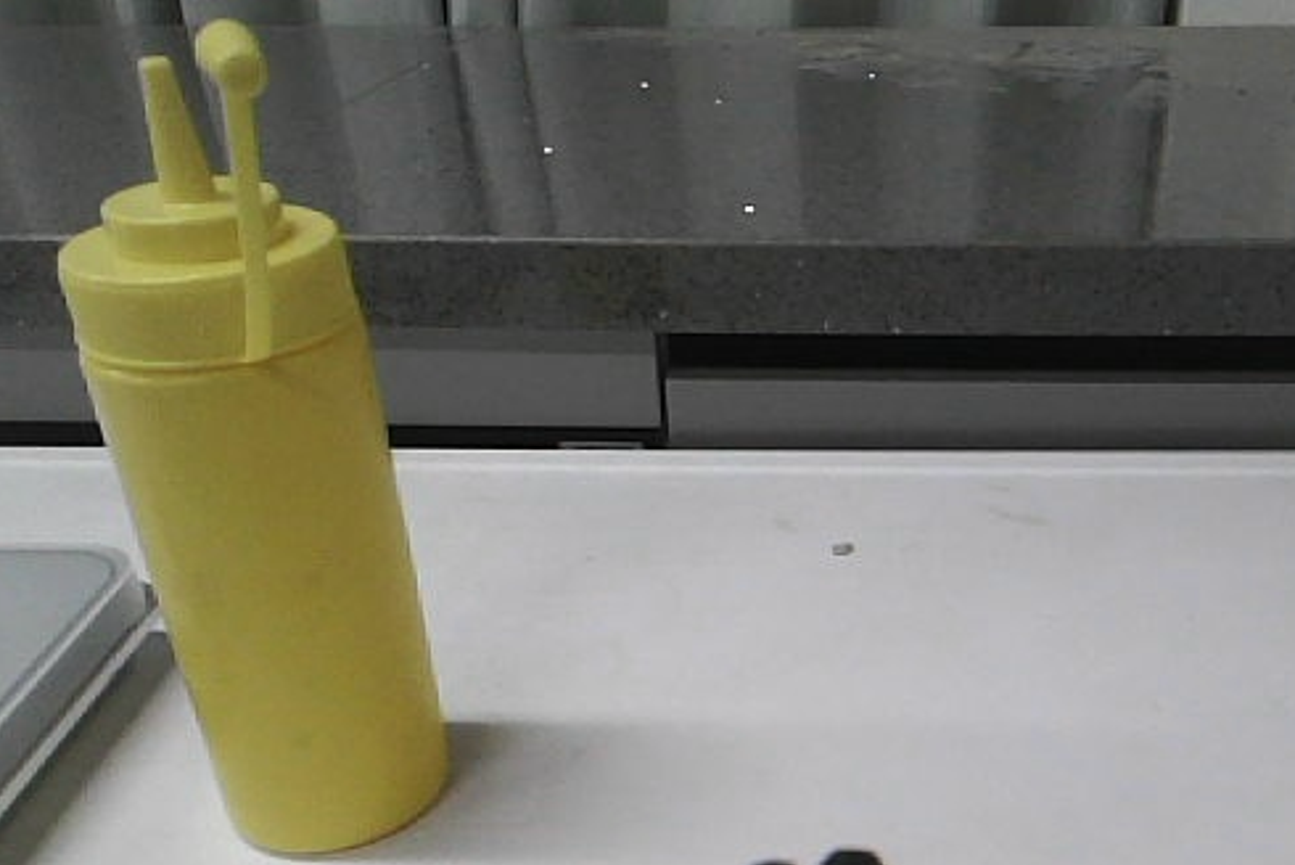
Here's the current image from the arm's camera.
### Can you estimate how long the bottle is? Tell me briefly.
7.9 inches, roughly.

### Depth to the bottle, please. Tell me briefly.
11.1 inches, roughly.

